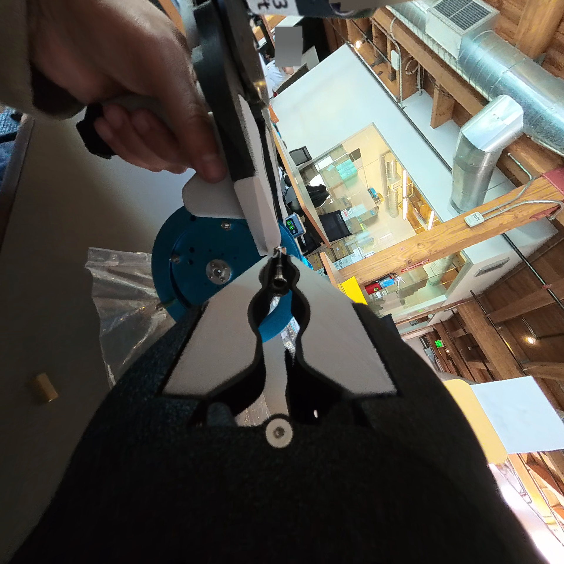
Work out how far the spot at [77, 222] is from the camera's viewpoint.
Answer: approximately 0.184 metres
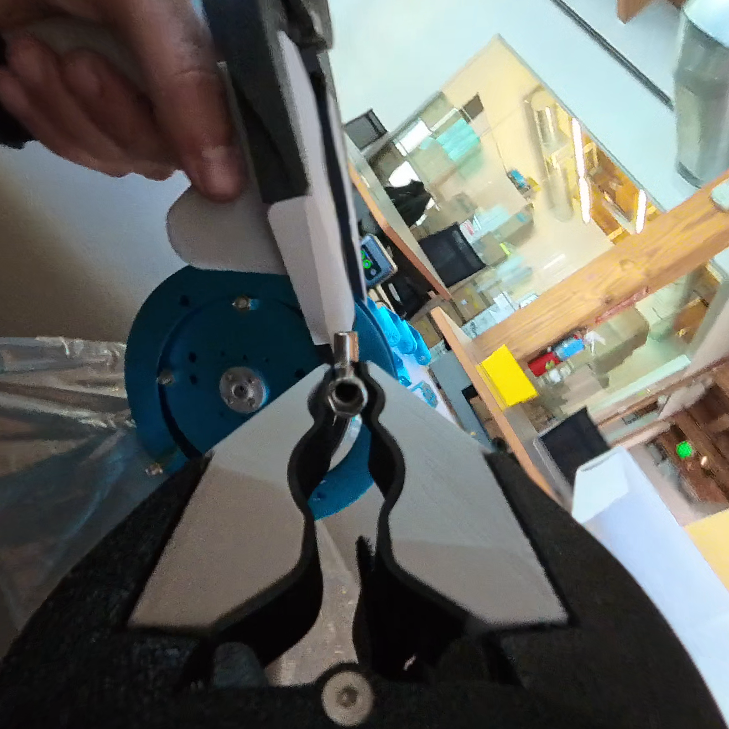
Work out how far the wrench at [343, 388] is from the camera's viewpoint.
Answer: approximately 0.127 metres
